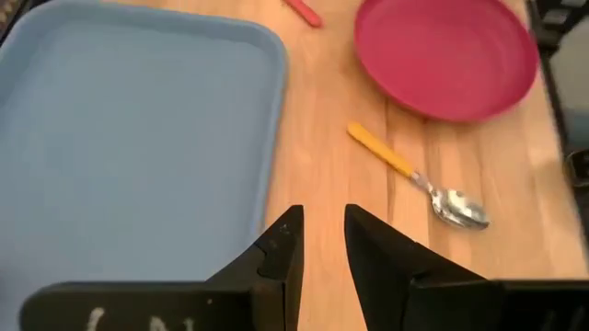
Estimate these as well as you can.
**Question:** Is the spoon located at (456, 210)'s pixel x-coordinate less than half the image width?
Options: yes | no
**Answer:** no

**Question:** Of the two upright gridlines in a rule-of-thirds overlay, which one, right or left, is closer to the spoon located at (456, 210)?
Options: right | left
**Answer:** right

